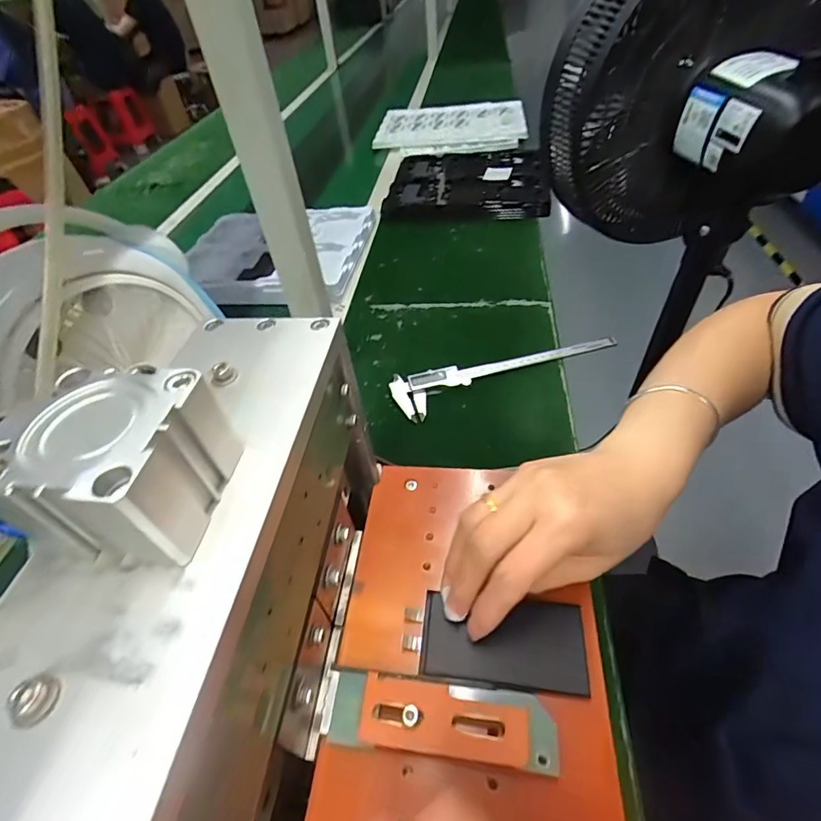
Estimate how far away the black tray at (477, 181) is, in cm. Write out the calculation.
Edge pixels: (386, 196), (551, 196)
Actual span ≈ 34.8 cm
Span in pixels = 551 − 386 = 165 px
Focal length ≈ 450 px
Depth = focal length × actual span ÷ span in pixels = 450 × 34.8 ÷ 165 = 94.9 cm
